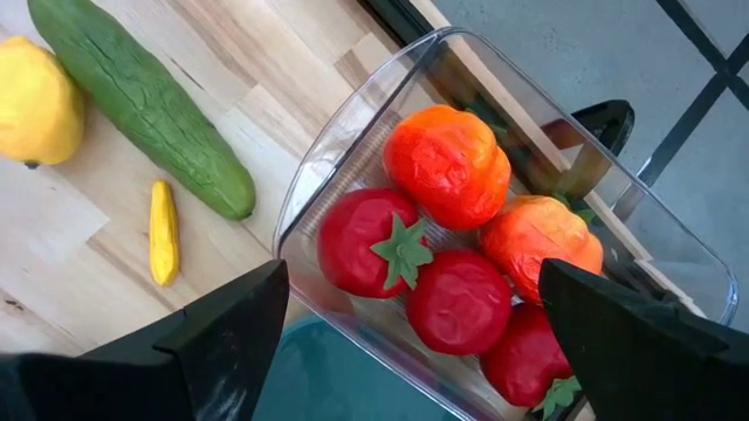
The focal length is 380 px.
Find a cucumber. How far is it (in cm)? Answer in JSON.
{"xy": [118, 71], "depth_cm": 21.3}
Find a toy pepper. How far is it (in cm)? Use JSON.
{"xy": [446, 159], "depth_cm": 21.1}
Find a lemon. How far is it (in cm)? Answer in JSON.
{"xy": [40, 94], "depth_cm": 20.2}
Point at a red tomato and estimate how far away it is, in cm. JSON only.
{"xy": [461, 296], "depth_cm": 22.8}
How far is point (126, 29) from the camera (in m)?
0.227
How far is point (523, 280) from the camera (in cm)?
23.6
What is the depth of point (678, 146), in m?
1.362
